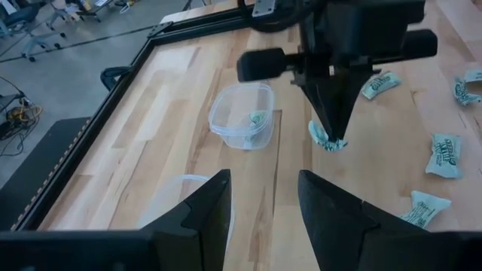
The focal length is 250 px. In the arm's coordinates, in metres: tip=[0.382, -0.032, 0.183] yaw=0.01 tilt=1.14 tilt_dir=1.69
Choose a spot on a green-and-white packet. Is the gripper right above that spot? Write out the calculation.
Green-and-white packet: pixel (442, 166)
Going straight down, the gripper lands: below the picture
Gap right in the picture ≈ 0.164 m
Gap up in the picture ≈ 0.090 m
Picture right, in the arm's axes = (cos(yaw), sin(yaw)) = (cos(0.01), sin(0.01)) = (1.000, 0.010)
Picture up, in the arm's axes = (-sin(yaw), cos(yaw)) = (-0.010, 1.000)
Move = gap right · picture right + gap up · picture up = 0.164 · (1.000, 0.010) + 0.090 · (-0.010, 1.000) = (0.163, 0.092) m
Target = tip + move = (0.382, -0.032) + (0.163, 0.092) = (0.545, 0.060) m
Distance to move = √(0.163² + 0.092²) = 0.187 m
Lined up (within 0.02 m)? 0.187 ≥ 0.02, so no
